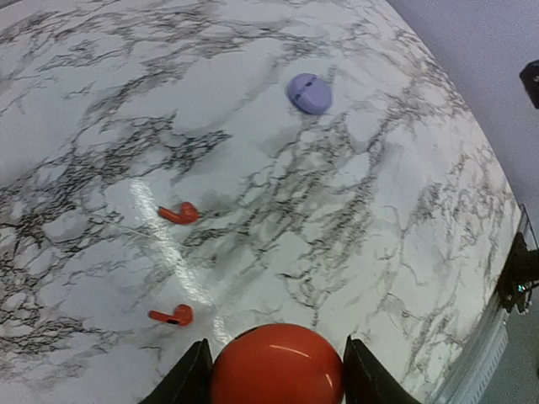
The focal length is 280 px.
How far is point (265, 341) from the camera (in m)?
0.08
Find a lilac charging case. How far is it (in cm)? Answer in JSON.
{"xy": [307, 92], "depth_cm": 28.5}
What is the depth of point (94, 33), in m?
0.23
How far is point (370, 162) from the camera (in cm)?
31.7
